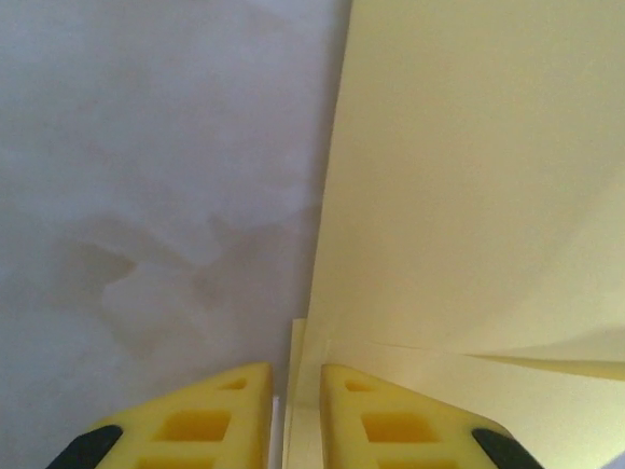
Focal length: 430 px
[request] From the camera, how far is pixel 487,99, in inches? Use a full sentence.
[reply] The camera is separated from pixel 487,99 by 4.2 inches.
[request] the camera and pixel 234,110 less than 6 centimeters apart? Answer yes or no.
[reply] No
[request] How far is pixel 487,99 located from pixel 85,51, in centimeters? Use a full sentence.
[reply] Pixel 487,99 and pixel 85,51 are 9.0 centimeters apart.
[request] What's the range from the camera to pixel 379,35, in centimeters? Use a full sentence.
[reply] From the lens, pixel 379,35 is about 9.2 centimeters away.
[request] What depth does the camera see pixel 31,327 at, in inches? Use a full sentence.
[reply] In camera coordinates, pixel 31,327 has a depth of 3.0 inches.
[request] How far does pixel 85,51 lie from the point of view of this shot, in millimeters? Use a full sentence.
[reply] The z-distance from the camera to pixel 85,51 is 71 millimeters.
